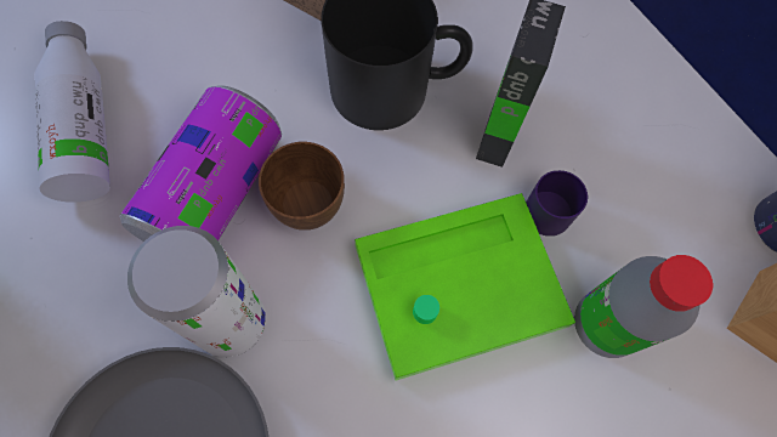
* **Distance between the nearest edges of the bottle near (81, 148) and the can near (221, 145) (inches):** 1.3
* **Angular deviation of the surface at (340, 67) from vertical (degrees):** 1
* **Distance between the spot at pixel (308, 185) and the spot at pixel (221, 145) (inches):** 3.3
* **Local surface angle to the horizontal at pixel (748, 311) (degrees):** 90
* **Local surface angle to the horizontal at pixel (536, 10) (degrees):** 0
